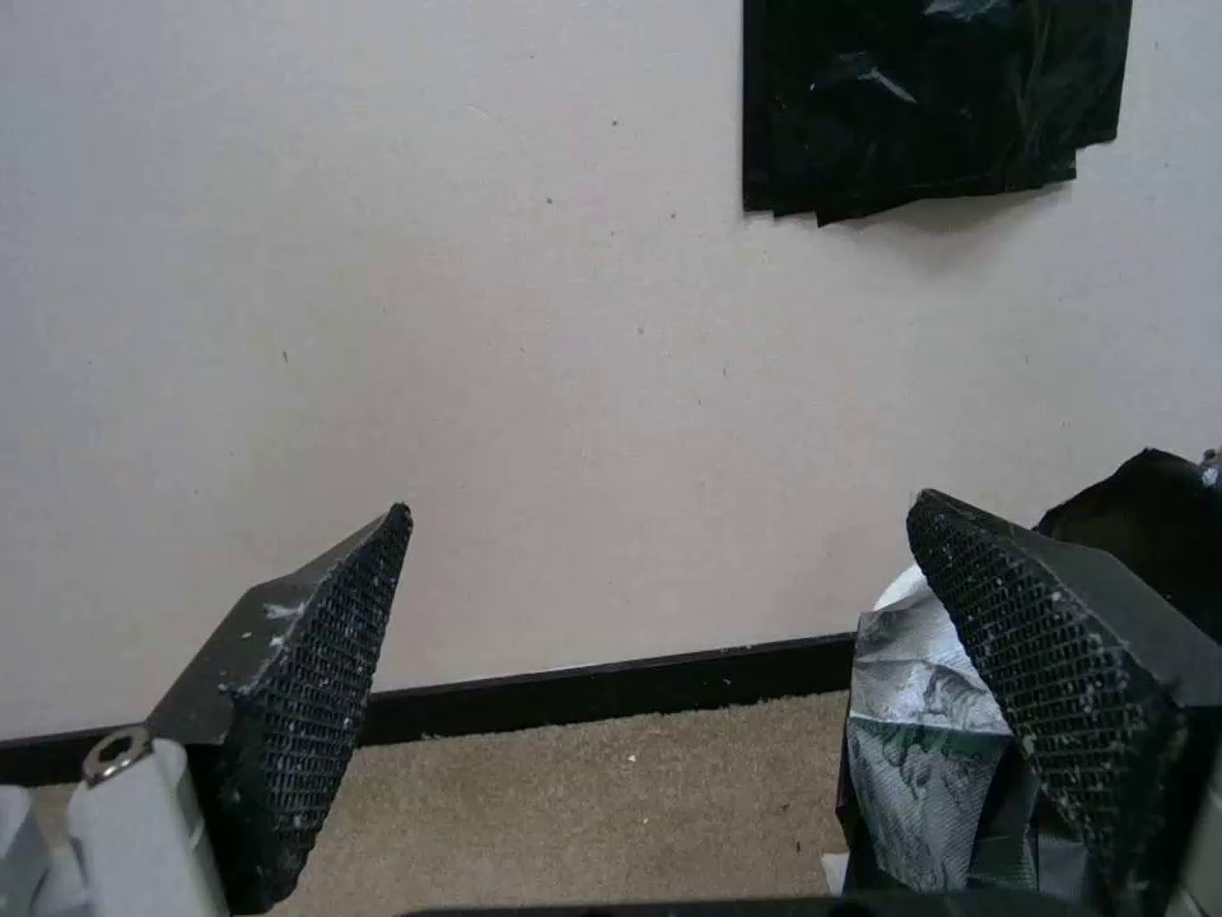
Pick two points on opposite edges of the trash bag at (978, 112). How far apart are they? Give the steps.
True size ≈ 31.0 cm
Edges: (745, 112), (1118, 112)
Size in pixels = 1118 − 745 = 373 px
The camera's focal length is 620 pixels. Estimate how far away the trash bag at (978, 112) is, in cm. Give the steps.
Distance from the camera = focal length × true size ÷ size in pixels = 620 × 31.0 ÷ 373 = 51.5 cm
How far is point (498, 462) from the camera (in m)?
0.617
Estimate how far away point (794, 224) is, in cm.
54.7
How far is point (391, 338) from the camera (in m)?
0.578
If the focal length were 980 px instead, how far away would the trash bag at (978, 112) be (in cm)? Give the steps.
Distance from the camera = focal length × true size ÷ size in pixels = 980 × 31.0 ÷ 373 = 81.4 cm
